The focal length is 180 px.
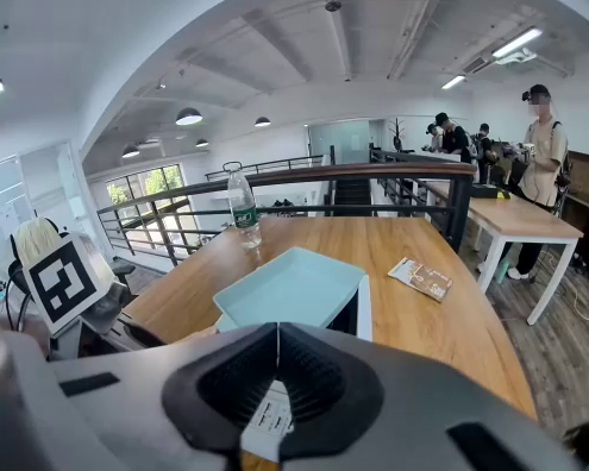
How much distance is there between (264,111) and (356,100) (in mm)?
2958

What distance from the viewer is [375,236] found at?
659mm

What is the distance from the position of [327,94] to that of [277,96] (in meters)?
1.590

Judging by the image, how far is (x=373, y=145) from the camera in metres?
5.167

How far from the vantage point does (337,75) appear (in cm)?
422.5

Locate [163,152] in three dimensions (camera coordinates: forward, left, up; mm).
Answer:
(4457, 4044, 2585)

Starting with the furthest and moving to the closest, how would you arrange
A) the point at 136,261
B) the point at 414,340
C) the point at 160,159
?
the point at 160,159, the point at 136,261, the point at 414,340

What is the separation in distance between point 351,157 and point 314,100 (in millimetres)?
2188

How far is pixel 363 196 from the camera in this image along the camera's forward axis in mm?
5198

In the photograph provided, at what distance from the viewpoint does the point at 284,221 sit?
91.1cm

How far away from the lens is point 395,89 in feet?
13.591

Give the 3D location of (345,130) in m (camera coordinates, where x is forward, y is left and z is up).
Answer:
(5.266, -1.707, 3.419)

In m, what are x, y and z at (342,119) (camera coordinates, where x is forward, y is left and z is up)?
(4.995, -1.543, 3.639)

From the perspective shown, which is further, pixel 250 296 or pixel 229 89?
pixel 229 89

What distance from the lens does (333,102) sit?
186.98 inches

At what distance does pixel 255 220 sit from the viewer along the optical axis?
662mm

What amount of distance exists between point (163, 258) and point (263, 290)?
2.519 meters

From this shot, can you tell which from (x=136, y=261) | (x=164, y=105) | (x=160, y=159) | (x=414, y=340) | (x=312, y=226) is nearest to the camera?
(x=414, y=340)

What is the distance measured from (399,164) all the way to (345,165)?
26.7cm

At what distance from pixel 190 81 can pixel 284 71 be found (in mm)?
2442

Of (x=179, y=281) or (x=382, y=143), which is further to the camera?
(x=382, y=143)

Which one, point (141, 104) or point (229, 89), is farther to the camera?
point (229, 89)

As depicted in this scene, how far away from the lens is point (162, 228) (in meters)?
1.642
